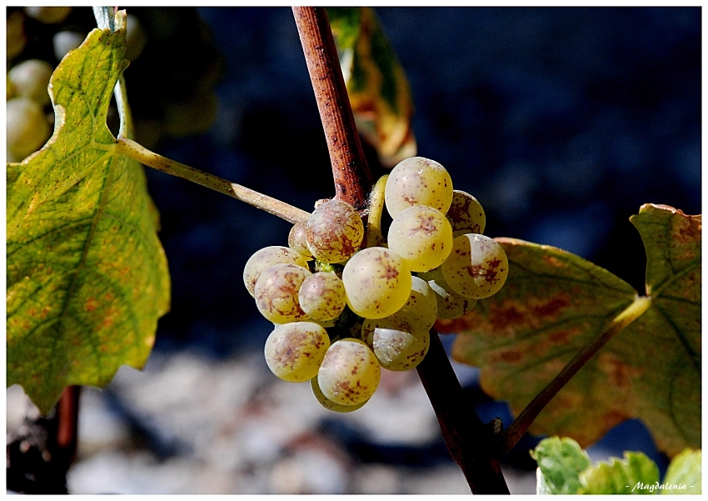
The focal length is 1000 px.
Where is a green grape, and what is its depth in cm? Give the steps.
Location: (376, 283)
Opposite edges: (373, 318), (380, 247)
Apparent size = sqrt((380 - 373)^2 + (318 - 247)^2) = 71 px
Physical size: about 1.3 cm
Distance from the camera = focal length * physical size / apparent size = 1000 * 1.3 / 71 = 18.3 cm
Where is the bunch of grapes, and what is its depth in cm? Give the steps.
Location: (373, 284)
Opposite edges: (268, 362), (481, 207)
Apparent size = sqrt((481 - 268)^2 + (362 - 207)^2) = 263 px
Physical size: about 5.0 cm
Distance from the camera = focal length * physical size / apparent size = 1000 * 5.0 / 263 = 19.0 cm
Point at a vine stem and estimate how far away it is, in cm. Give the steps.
Location: (356, 190)
Opposite edges: (296, 7), (489, 493)
Apparent size = sqrt((489 - 296)^2 + (493 - 7)^2) = 523 px
Physical size: about 10.4 cm
Distance from the camera = focal length * physical size / apparent size = 1000 * 10.4 / 523 = 19.9 cm
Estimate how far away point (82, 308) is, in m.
0.275
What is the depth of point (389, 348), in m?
0.188
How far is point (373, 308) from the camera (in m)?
0.183
